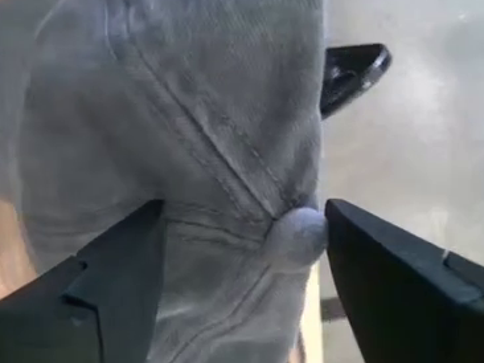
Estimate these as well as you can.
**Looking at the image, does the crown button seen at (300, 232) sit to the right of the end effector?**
Yes

